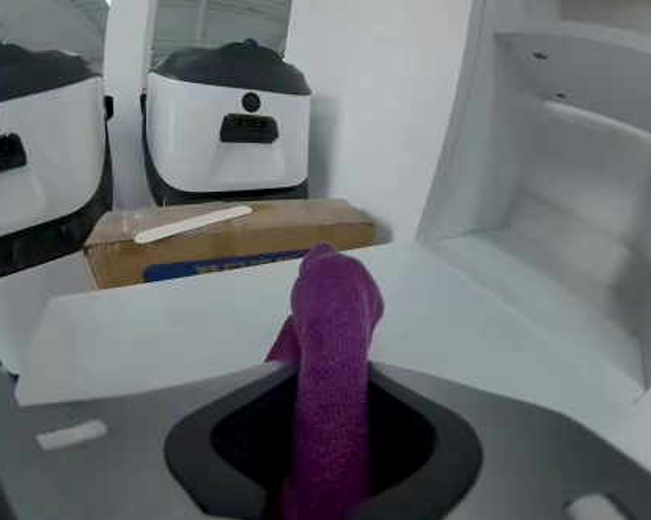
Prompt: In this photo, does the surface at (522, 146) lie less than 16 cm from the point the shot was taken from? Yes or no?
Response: No

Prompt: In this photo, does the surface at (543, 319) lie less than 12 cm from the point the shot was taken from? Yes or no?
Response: No

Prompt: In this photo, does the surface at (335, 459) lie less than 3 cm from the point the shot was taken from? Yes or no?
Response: No

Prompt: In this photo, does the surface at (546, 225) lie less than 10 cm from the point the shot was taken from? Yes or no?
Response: No

